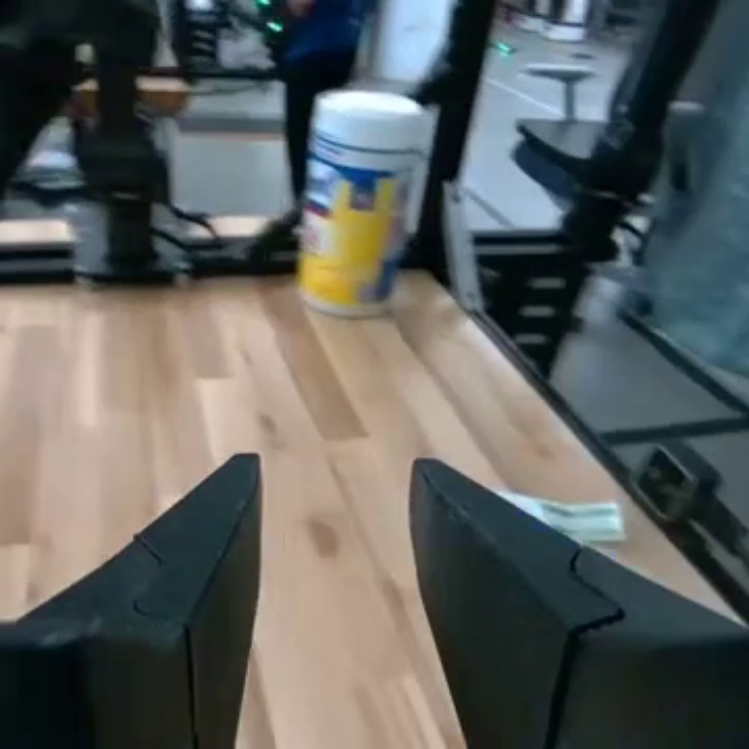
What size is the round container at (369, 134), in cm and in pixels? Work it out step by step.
True size ≈ 22.0 cm
Edge pixels: (345, 315), (373, 92)
Size in pixels = sqrt((373 - 345)^2 + (315 - 92)^2) = 225 px
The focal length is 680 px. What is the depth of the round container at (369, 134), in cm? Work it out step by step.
Depth = focal length * true size / size in pixels = 680 * 22.0 / 225 = 66.5 cm
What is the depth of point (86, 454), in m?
0.522
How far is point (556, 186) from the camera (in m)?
2.292
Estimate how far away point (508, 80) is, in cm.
508.3
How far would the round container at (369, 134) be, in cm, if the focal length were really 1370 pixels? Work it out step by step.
Depth = focal length * true size / size in pixels = 1370 * 22.0 / 225 = 134.0 cm
